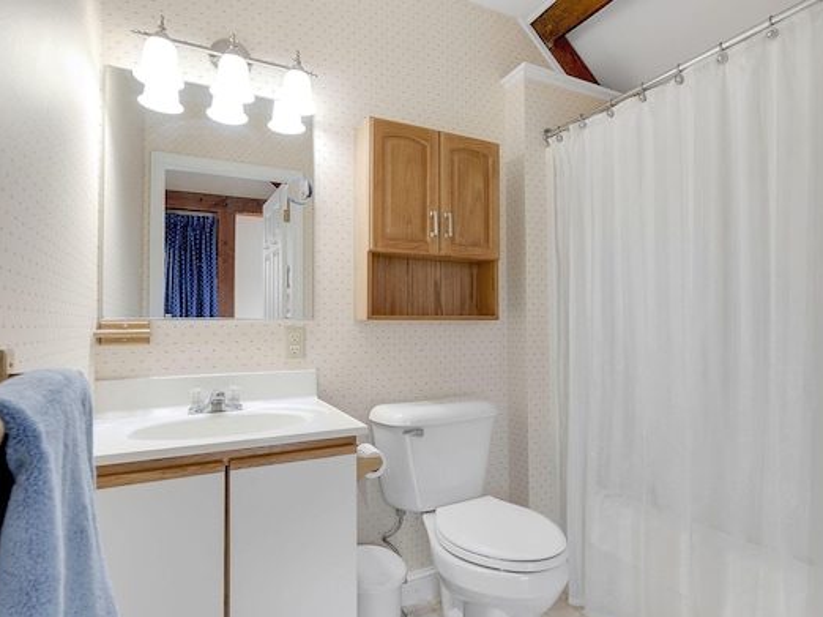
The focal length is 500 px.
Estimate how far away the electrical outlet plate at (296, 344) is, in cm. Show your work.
Opposite edges: (295, 325), (297, 360)
Actual size ≈ 13.0 cm
Size in pixels = sqrt((297 - 295)^2 + (360 - 325)^2) = 35 px
Depth = focal length * actual size / size in pixels = 500 * 13.0 / 35 = 185.7 cm
